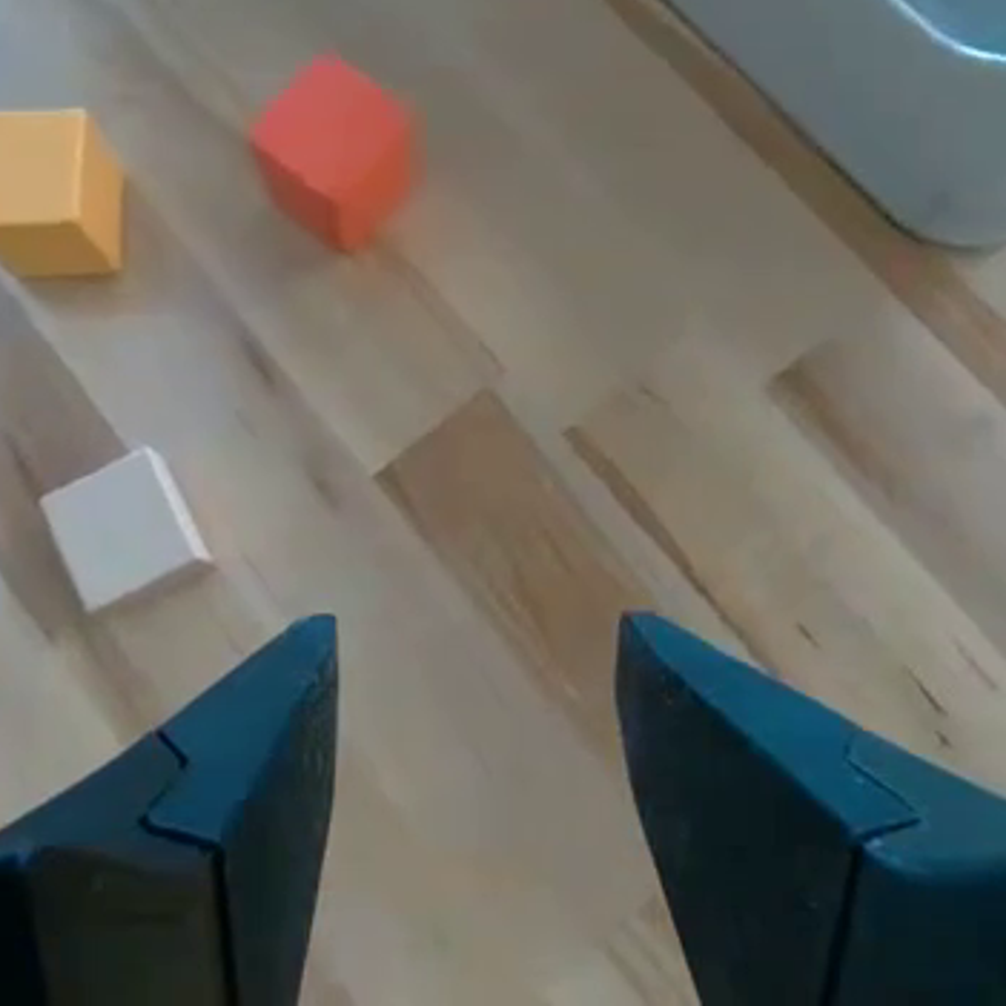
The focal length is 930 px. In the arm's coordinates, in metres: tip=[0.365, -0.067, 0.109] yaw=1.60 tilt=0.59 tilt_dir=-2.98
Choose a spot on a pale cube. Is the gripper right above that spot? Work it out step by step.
Pale cube: pixel (127, 525)
Spot straight below the gripper: (487, 680)
Error right in the picture ~ -0.085 m
Error up in the picture ~ 0.035 m
Picture right, in the arm's axes = (cos(yaw), sin(yaw)) = (cos(1.60), sin(1.60)) = (-0.029, 1.000)
Picture up, in the arm's axes = (-sin(yaw), cos(yaw)) = (-1.000, -0.029)
Move = error right * picture right + error up * picture up = -0.085 * (-0.029, 1.000) + 0.035 * (-1.000, -0.029) = (-0.033, -0.086) m
New position = tip + move = (0.365, -0.067) + (-0.033, -0.086) = (0.332, -0.153) m
Length of the move = sqrt((-0.033)**2 + (-0.086)**2) = 0.092 m
Lined up (within 0.02 m)? 0.092 >= 0.02, so no
